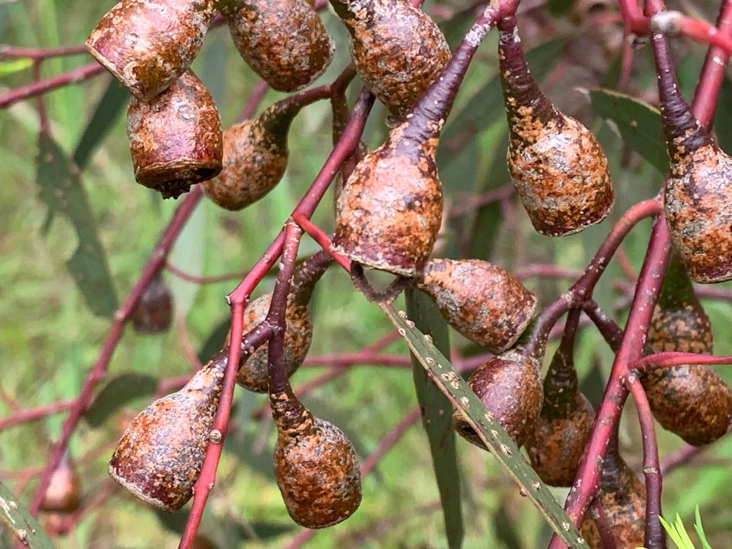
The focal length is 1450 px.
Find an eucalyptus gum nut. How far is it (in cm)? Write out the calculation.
Pixel: (550, 151)
Edges: (500, 23), (583, 228)
Size in pixels = sqrt((583 - 500)^2 + (228 - 23)^2) = 221 px
Actual size ≈ 2.8 cm
Distance from the camera = focal length * actual size / size in pixels = 1450 * 2.8 / 221 = 18.4 cm
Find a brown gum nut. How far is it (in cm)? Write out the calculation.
Pixel: (391, 207)
Edges: (374, 268), (407, 123)
Size in pixels = sqrt((407 - 374)^2 + (268 - 123)^2) = 149 px
Actual size ≈ 1.8 cm
Distance from the camera = focal length * actual size / size in pixels = 1450 * 1.8 / 149 = 17.5 cm
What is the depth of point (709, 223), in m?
0.18
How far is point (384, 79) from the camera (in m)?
0.19
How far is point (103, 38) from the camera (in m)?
0.18
